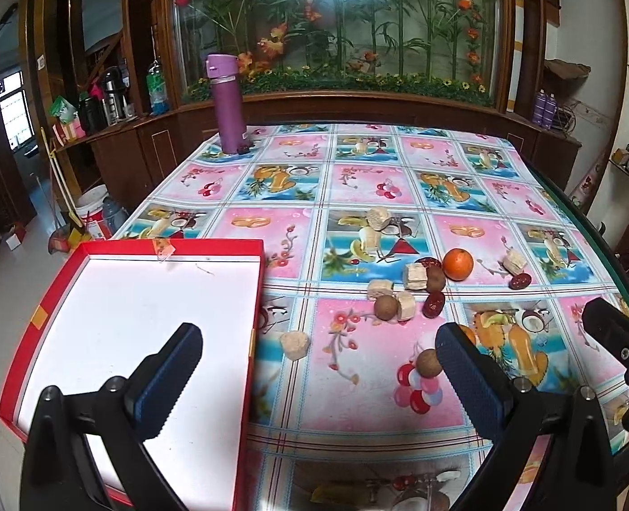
Q1. What's the z-distance of the brown fruit at pixel (x=429, y=362) from the camera?
A. 294 mm B. 187 mm C. 728 mm D. 462 mm
A1. B

Q2. How far does the red box at pixel (x=256, y=293) sit from the purple flask at pixel (x=229, y=107)?
A. 1850 mm B. 3859 mm C. 887 mm D. 425 mm
A2. D

Q3. Is the spot at pixel (x=526, y=161) less than 300 mm from the camera?
A. No B. Yes
A3. A

Q4. In three-dimensional space, how far apart are the spot at pixel (x=518, y=116) and the brown fruit at pixel (x=429, y=362)?
A. 1677 mm B. 437 mm C. 856 mm
A4. A

